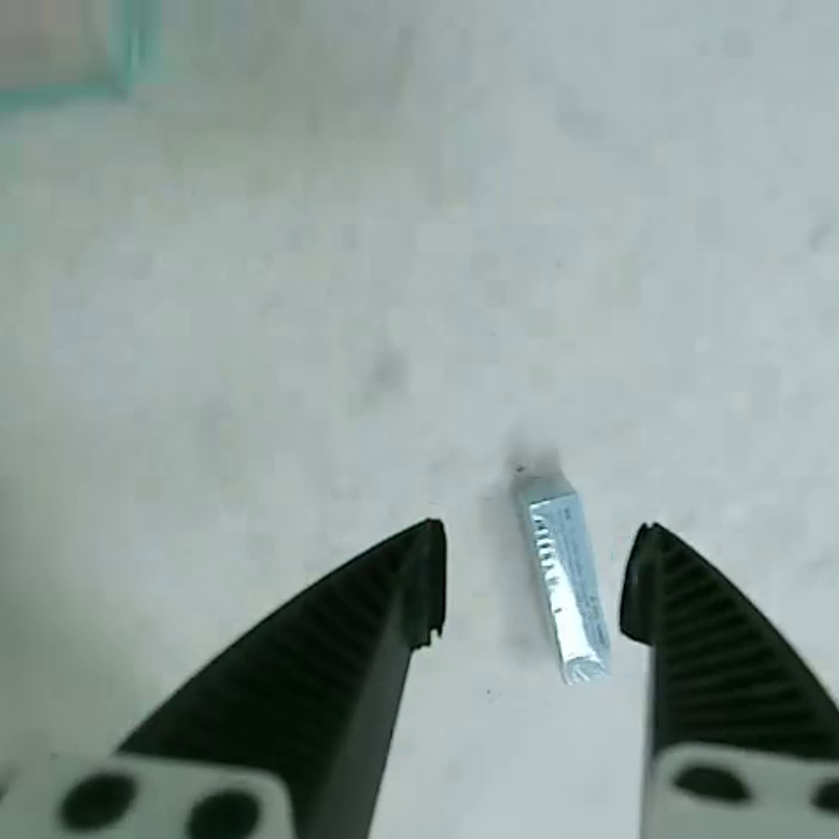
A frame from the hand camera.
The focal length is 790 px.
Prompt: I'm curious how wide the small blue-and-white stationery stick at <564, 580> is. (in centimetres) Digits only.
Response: 1.7

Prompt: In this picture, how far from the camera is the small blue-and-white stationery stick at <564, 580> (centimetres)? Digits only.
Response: 23.9

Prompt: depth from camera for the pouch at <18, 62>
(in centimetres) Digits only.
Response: 20.6

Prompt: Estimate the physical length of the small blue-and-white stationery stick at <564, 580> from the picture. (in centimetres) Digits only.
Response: 7.0

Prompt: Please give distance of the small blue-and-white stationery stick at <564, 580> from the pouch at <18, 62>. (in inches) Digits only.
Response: 8.1

